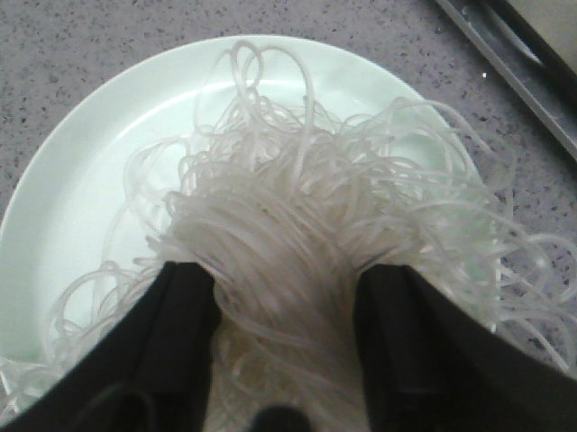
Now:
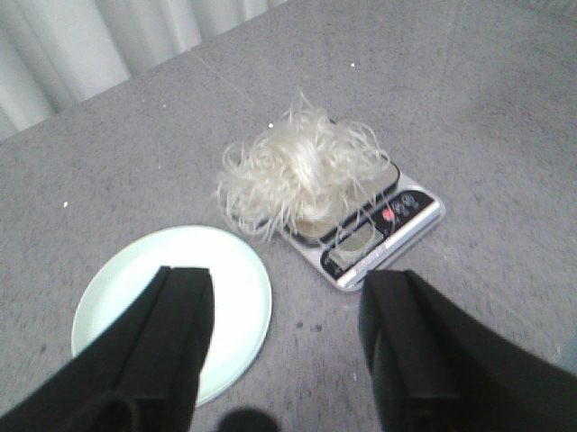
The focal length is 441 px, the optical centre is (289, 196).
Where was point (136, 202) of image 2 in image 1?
out of view
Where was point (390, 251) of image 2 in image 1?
out of view
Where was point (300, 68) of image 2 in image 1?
out of view
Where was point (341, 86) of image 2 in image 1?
out of view
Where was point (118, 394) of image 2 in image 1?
on the gripper
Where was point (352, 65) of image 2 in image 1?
out of view
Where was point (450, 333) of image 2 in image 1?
on the gripper
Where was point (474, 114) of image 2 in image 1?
out of view
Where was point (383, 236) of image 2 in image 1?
out of view
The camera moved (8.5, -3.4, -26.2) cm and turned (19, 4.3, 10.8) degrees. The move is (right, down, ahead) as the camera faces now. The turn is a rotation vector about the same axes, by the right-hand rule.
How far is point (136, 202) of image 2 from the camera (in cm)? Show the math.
In image 1: out of view, so can't triangulate
Estimated depth ≈ 52.1 cm
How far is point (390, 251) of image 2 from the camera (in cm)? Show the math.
In image 1: out of view, so can't triangulate
Estimated depth ≈ 42.5 cm
